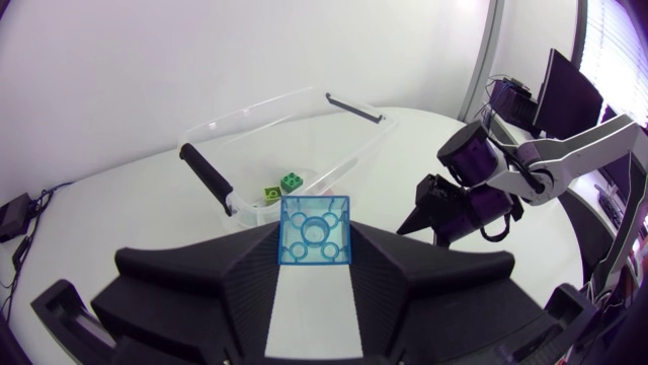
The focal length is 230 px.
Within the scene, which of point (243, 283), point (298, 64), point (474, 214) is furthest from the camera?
point (298, 64)

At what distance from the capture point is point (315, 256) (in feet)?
0.32

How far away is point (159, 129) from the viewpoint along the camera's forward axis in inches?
19.15

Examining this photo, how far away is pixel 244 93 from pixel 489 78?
152.0 cm

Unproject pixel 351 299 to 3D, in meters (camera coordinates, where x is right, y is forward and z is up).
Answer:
(0.053, 0.285, -0.191)

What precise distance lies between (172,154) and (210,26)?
0.33 meters

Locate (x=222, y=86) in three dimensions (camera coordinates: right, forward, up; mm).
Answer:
(-231, 521, 198)

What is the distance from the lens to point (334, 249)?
9.9cm

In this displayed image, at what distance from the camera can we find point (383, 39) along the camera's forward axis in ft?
2.21

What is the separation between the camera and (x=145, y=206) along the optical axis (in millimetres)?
371

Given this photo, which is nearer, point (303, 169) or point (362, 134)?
point (362, 134)

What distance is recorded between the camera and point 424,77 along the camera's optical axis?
0.91m

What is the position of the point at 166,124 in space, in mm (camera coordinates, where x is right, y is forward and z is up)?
(-376, 491, 105)

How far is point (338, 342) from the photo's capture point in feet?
0.77

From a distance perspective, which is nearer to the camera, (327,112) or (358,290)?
(358,290)

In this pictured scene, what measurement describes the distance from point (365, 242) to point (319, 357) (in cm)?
25.5

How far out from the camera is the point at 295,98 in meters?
0.39

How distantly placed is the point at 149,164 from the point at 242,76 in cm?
32.8

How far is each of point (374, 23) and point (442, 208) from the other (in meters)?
0.63

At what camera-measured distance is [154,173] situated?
1.466 ft

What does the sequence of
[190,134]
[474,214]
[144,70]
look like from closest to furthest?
[474,214], [190,134], [144,70]

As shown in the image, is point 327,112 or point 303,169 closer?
point 327,112

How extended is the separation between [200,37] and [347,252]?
0.54m
